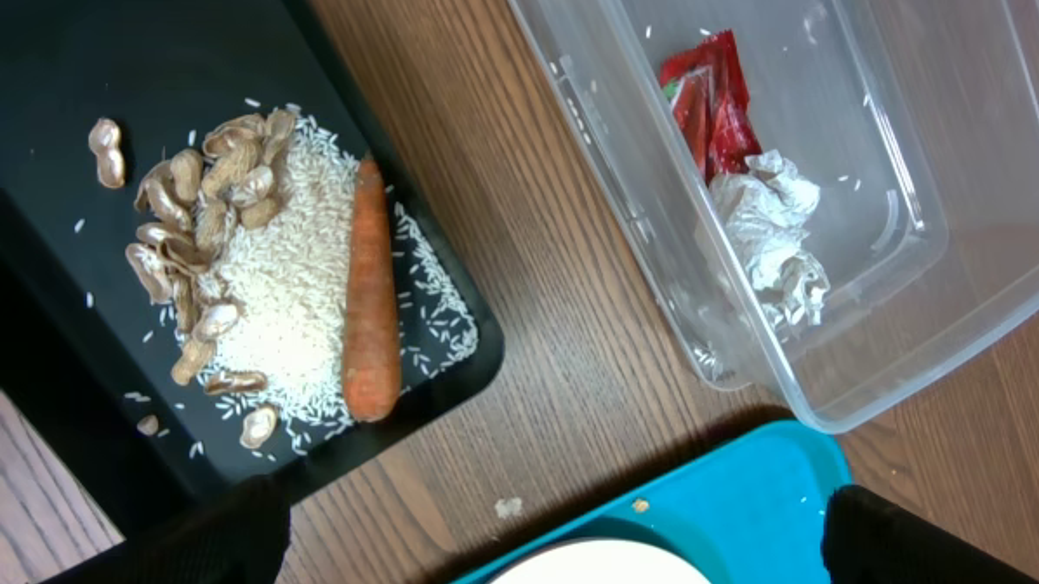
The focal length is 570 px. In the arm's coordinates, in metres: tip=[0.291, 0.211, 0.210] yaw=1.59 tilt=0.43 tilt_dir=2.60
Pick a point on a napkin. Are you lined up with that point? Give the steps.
Napkin: pixel (774, 237)
Spot straight below the gripper: (462, 334)
Gap right in the image ≈ 0.136 m
Gap up in the image ≈ 0.051 m
Image right, in the arm's axes = (cos(yaw), sin(yaw)) = (cos(1.59), sin(1.59)) = (-0.019, 1.000)
Image up, in the arm's axes = (-sin(yaw), cos(yaw)) = (-1.000, -0.019)
Move = gap right · image right + gap up · image up = 0.136 · (-0.019, 1.000) + 0.051 · (-1.000, -0.019) = (-0.054, 0.135) m
Goal = tip + move = (0.291, 0.211) + (-0.054, 0.135) = (0.237, 0.346) m
Length of the move = √((-0.054)² + 0.135²) = 0.145 m
Lined up (within 0.02 m)? 0.145 ≥ 0.02, so no
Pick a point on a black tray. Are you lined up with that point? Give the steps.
Black tray: pixel (87, 341)
Spot straight below the gripper: (462, 334)
Gap right in the image ≈ -0.174 m
Gap up in the image ≈ 0.001 m
Image right, in the arm's axes = (cos(yaw), sin(yaw)) = (cos(1.59), sin(1.59)) = (-0.019, 1.000)
Image up, in the arm's axes = (-sin(yaw), cos(yaw)) = (-1.000, -0.019)
Move = gap right · image right + gap up · image up = -0.174 · (-0.019, 1.000) + 0.001 · (-1.000, -0.019) = (0.002, -0.174) m
Goal = tip + move = (0.291, 0.211) + (0.002, -0.174) = (0.293, 0.037) m
Length of the move = √(0.002² + (-0.174)²) = 0.174 m
Lined up (within 0.02 m)? 0.174 ≥ 0.02, so no
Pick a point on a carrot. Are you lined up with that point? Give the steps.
Carrot: pixel (365, 289)
Spot straight below the gripper: (462, 334)
Gap right in the image ≈ -0.047 m
Gap up in the image ≈ 0.026 m
Image right, in the arm's axes = (cos(yaw), sin(yaw)) = (cos(1.59), sin(1.59)) = (-0.019, 1.000)
Image up, in the arm's axes = (-sin(yaw), cos(yaw)) = (-1.000, -0.019)
Move = gap right · image right + gap up · image up = -0.047 · (-0.019, 1.000) + 0.026 · (-1.000, -0.019) = (-0.025, -0.047) m
Goal = tip + move = (0.291, 0.211) + (-0.025, -0.047) = (0.266, 0.164) m
Length of the move = √((-0.025)² + (-0.047)²) = 0.053 m
Lined up (within 0.02 m)? 0.053 ≥ 0.02, so no
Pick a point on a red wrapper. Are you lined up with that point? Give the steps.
Red wrapper: pixel (713, 98)
Spot straight below the gripper: (462, 334)
Gap right in the image ≈ 0.126 m
Gap up in the image ≈ 0.124 m
Image right, in the arm's axes = (cos(yaw), sin(yaw)) = (cos(1.59), sin(1.59)) = (-0.019, 1.000)
Image up, in the arm's axes = (-sin(yaw), cos(yaw)) = (-1.000, -0.019)
Move = gap right · image right + gap up · image up = 0.126 · (-0.019, 1.000) + 0.124 · (-1.000, -0.019) = (-0.126, 0.124) m
Goal = tip + move = (0.291, 0.211) + (-0.126, 0.124) = (0.165, 0.335) m
Length of the move = √((-0.126)² + 0.124²) = 0.177 m
Lined up (within 0.02 m)? 0.177 ≥ 0.02, so no
